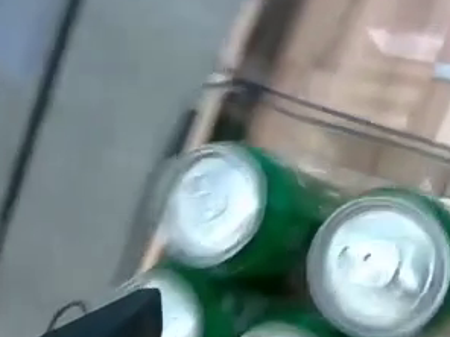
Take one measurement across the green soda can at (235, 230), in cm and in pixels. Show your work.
Actual span ≈ 5.8 cm
Edge pixels: (213, 274), (272, 157)
Apparent span = √((272 − 213)² + (274 − 157)²) = 131 px
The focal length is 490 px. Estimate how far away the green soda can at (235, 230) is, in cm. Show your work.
Distance from the camera = focal length × actual span / apparent span = 490 × 5.8 / 131 = 21.7 cm
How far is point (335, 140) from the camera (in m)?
0.331
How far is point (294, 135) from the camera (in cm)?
34.3
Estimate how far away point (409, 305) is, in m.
0.183
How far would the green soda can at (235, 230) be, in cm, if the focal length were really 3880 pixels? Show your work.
Distance from the camera = focal length × actual span / apparent span = 3880 × 5.8 / 131 = 171.8 cm
